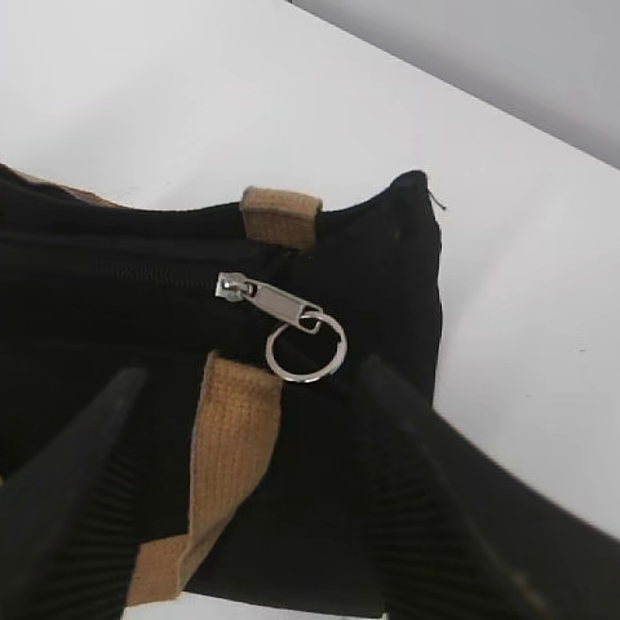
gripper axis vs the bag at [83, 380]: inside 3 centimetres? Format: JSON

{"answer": false}

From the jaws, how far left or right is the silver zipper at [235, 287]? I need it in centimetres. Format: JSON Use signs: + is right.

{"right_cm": -0.4}

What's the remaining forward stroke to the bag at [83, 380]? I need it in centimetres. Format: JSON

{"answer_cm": 7.7}

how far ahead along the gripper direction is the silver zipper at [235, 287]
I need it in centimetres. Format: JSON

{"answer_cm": 7.0}

